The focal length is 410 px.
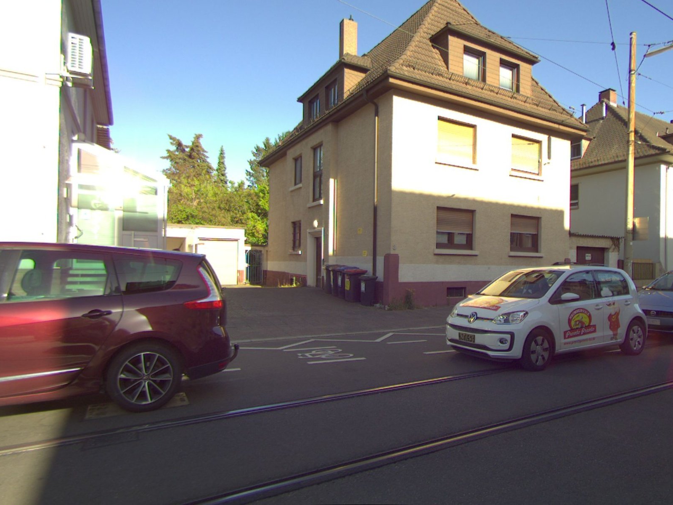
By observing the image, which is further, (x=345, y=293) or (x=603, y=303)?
(x=345, y=293)

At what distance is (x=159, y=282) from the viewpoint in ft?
14.4

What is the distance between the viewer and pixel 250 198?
41.5 metres

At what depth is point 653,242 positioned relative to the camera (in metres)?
20.3

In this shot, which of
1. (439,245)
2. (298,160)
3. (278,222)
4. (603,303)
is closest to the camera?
(603,303)

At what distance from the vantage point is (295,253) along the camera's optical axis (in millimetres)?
19375

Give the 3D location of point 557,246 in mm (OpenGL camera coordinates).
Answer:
(9238, 247, -16709)

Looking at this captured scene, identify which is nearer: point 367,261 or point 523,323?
point 523,323

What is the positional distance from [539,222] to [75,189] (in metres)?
15.8

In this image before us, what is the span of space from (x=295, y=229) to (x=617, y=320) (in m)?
14.9

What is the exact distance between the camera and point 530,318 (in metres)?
5.60

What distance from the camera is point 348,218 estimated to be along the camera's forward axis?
15339 mm

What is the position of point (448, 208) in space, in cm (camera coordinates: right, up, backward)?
(393, 148, -1426)

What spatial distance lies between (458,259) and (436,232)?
1207mm

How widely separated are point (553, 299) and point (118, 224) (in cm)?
1088

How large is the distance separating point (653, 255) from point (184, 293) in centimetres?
2399

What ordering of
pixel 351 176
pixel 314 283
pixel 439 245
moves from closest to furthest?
pixel 439 245, pixel 351 176, pixel 314 283

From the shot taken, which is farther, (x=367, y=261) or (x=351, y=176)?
(x=351, y=176)

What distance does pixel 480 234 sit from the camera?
48.2ft

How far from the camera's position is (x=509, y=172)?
15.3 meters

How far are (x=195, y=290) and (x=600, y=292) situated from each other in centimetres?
606

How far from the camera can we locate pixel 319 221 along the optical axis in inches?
667

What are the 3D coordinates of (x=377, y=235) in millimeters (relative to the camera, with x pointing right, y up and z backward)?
(1370, 530, -13457)
